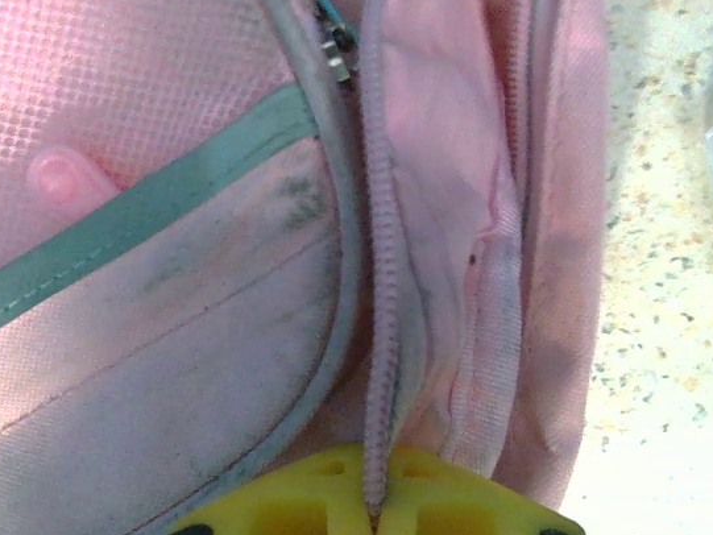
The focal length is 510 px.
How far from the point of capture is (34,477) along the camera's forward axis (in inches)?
4.94

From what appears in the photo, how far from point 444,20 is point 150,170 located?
7.6cm

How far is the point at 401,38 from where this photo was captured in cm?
9.6

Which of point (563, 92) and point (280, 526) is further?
point (563, 92)

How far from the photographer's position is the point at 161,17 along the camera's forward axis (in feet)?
0.406

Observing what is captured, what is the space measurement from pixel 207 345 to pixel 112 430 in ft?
0.103

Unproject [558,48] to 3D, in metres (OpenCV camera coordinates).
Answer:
(0.047, -0.051, 0.120)

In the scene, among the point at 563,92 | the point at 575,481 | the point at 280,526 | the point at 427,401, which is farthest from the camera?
the point at 575,481

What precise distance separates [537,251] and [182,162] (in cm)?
8.8

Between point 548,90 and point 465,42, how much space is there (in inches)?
0.95

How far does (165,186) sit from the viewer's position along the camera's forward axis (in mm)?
124

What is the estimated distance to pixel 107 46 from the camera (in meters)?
0.124

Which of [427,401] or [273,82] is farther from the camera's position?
[273,82]

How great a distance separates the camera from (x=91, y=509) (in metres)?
0.125

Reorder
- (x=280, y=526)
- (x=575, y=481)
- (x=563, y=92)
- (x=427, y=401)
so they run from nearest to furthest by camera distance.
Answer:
(x=280, y=526)
(x=427, y=401)
(x=563, y=92)
(x=575, y=481)

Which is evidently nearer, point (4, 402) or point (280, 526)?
point (280, 526)

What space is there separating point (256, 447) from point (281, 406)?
0.012 m

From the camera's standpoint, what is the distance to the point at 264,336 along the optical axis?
0.124 meters

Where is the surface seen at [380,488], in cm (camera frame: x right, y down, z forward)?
(0.3, 3.1, 7.0)

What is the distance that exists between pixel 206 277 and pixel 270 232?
0.063 ft

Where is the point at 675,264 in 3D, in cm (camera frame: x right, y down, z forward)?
(8.9, -0.1, 14.0)

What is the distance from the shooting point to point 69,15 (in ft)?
0.402

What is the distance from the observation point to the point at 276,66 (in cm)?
12.4
